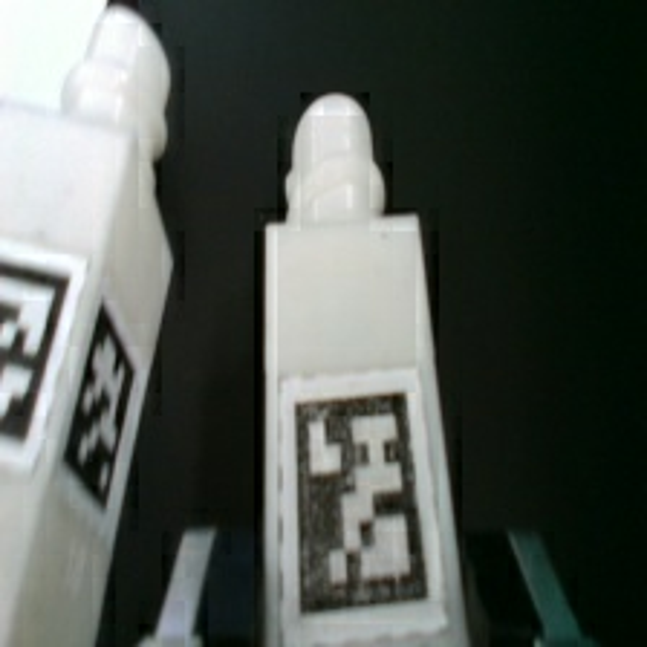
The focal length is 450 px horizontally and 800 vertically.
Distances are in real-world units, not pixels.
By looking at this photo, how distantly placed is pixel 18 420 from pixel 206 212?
0.192 ft

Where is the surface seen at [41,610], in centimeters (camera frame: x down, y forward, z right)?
(2.8, 7.8, -4.9)

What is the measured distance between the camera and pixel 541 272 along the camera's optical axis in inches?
4.96

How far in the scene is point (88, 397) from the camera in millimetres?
88

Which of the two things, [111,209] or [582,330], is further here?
[582,330]

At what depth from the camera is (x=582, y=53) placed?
0.150m

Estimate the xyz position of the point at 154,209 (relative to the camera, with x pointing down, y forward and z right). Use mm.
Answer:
(-15, 108, -41)

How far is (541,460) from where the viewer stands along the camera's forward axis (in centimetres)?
11.1

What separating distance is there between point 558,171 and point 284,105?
83 mm

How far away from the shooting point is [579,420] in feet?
0.376

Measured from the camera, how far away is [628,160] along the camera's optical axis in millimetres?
139

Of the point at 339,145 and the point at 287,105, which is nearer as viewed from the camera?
the point at 339,145

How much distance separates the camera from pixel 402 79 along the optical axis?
14.4 centimetres

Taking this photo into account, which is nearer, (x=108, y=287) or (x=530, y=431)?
(x=108, y=287)

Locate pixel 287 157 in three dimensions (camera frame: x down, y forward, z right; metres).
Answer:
(-0.027, 0.134, -0.012)

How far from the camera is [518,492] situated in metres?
0.109

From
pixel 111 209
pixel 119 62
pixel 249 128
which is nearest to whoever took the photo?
pixel 111 209

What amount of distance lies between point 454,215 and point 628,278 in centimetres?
4.8

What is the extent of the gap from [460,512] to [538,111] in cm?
7.9

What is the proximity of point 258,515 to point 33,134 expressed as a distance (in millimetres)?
66

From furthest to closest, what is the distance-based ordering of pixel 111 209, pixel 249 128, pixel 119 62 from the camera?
pixel 249 128 > pixel 119 62 > pixel 111 209

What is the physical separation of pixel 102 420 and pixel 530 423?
0.099 meters

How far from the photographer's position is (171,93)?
0.139 meters
